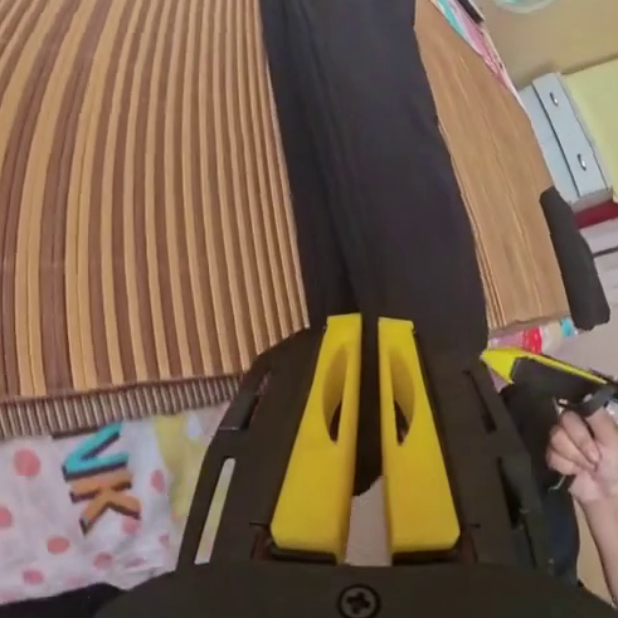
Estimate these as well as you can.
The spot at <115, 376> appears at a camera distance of 13 centimetres.
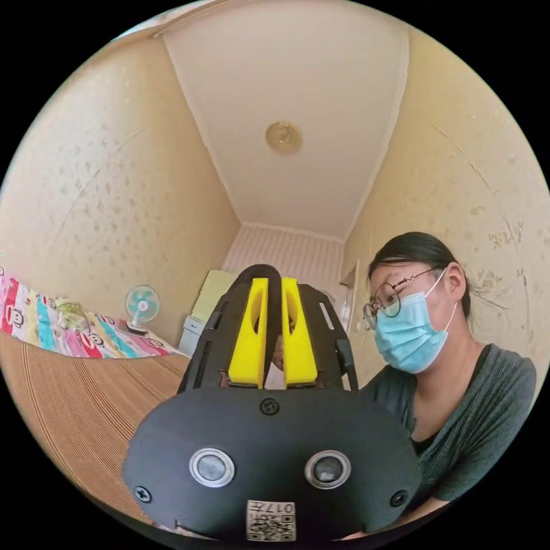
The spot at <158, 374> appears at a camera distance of 80 centimetres.
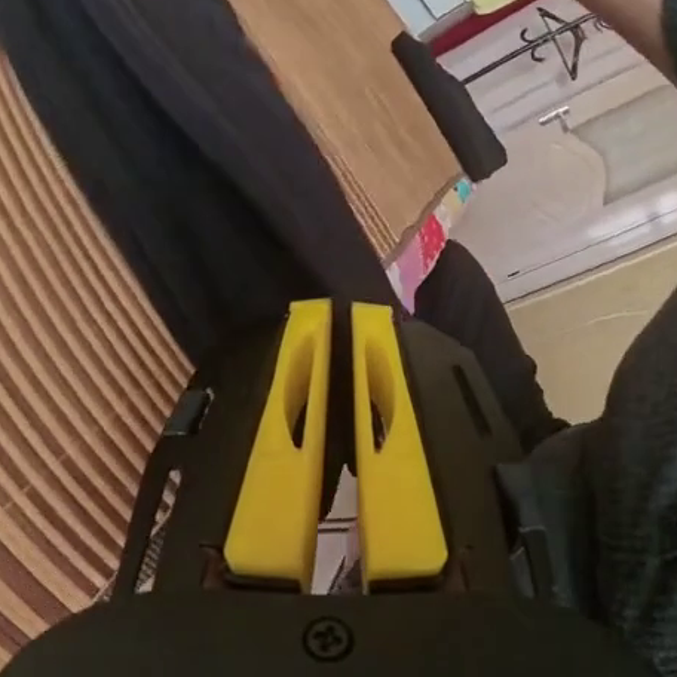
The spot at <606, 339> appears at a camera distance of 144 centimetres.
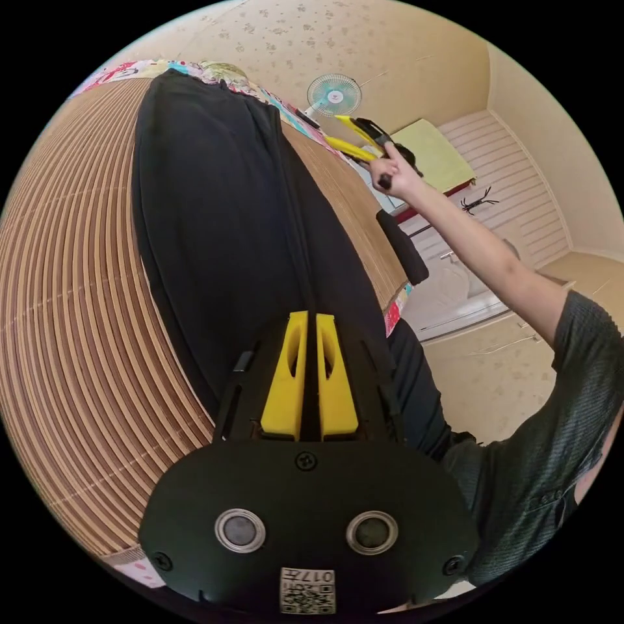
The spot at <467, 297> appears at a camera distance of 208 centimetres.
